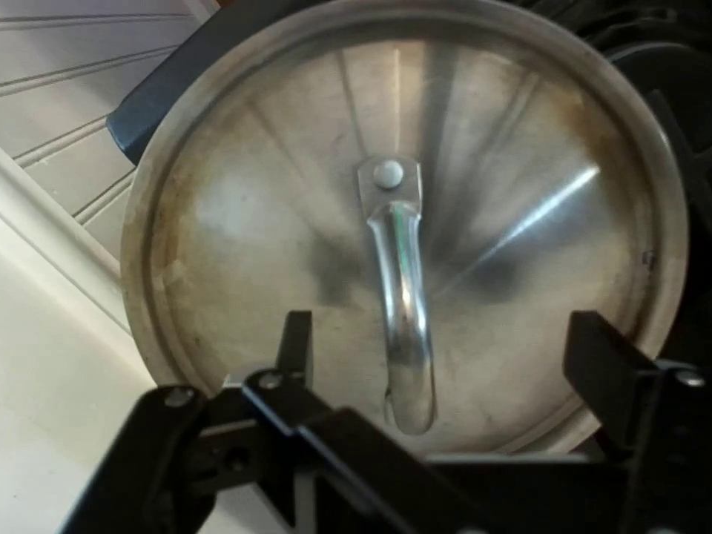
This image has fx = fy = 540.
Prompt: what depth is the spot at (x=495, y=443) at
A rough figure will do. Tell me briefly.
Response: About 223 millimeters from the camera.

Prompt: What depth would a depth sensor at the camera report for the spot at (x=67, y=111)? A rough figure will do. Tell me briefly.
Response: Roughly 382 millimeters.

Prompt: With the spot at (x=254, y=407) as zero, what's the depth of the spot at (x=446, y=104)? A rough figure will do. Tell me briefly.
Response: Something like 54 millimeters.

